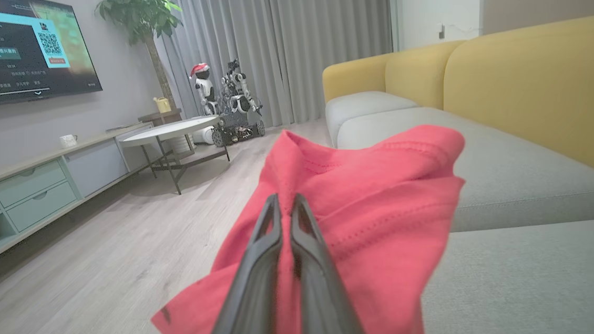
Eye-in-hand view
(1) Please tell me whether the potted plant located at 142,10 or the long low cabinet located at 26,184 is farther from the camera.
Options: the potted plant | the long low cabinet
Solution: the potted plant
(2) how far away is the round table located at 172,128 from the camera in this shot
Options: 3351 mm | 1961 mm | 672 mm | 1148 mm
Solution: 1961 mm
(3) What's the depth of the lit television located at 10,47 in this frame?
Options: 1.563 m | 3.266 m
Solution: 1.563 m
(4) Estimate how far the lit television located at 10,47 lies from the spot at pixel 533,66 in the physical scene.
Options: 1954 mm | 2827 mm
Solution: 2827 mm
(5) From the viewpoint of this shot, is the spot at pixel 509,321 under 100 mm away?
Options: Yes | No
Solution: No
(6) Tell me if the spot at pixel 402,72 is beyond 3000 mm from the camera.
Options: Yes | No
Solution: No
